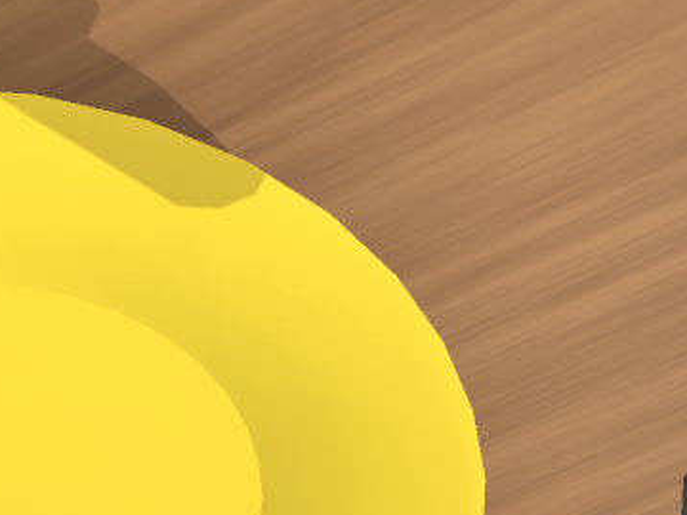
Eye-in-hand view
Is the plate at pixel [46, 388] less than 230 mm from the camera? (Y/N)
Y.

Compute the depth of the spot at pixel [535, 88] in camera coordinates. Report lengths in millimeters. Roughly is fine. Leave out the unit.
136

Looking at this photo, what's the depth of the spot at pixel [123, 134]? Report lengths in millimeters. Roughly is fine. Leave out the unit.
108

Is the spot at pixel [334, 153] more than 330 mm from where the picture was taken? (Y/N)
N.

